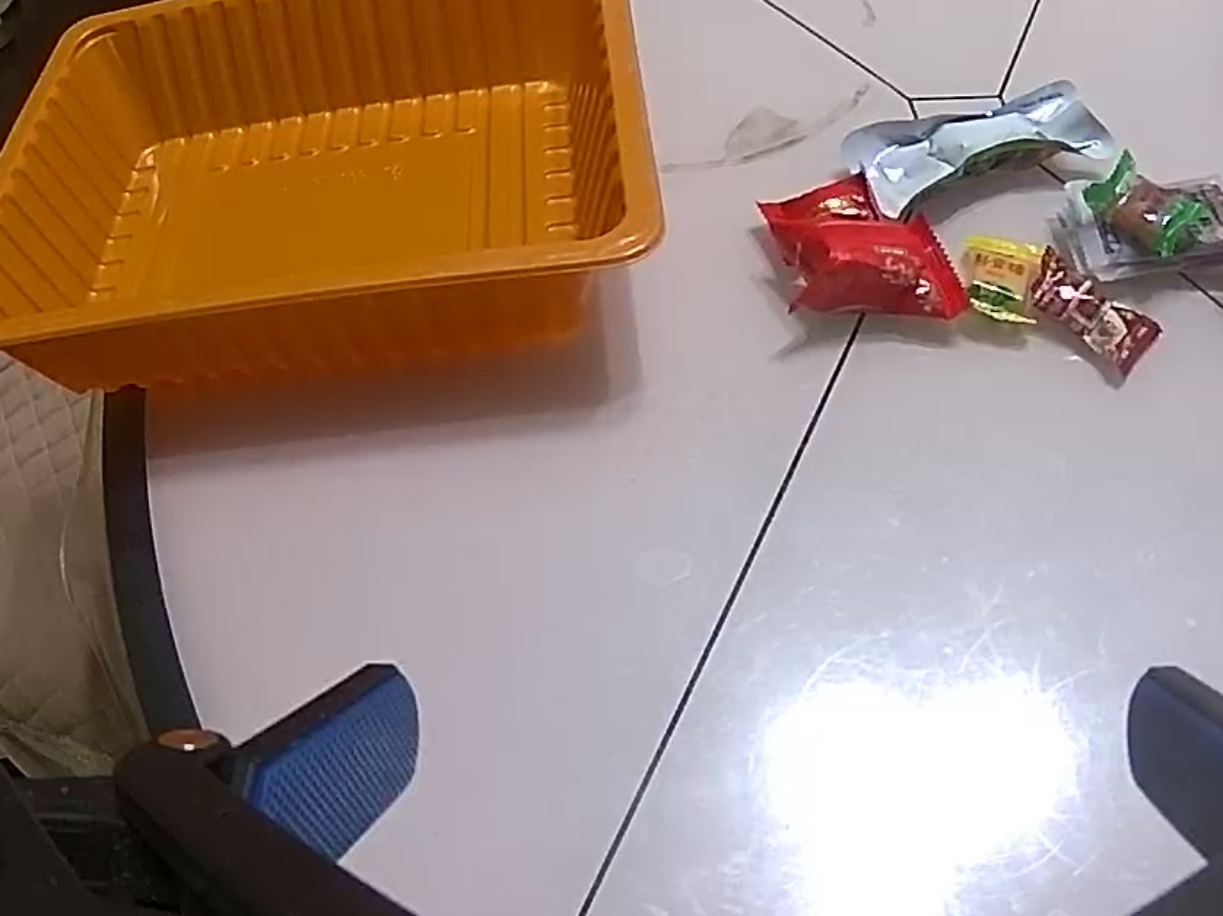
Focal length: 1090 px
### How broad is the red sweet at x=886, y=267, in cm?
Roughly 3.5 centimeters.

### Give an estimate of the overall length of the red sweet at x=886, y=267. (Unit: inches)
2.4 inches.

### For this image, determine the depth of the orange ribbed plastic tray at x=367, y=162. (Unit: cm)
Estimated at 45.4 centimeters.

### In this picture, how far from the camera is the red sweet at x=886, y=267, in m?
Estimated at 0.384 meters.

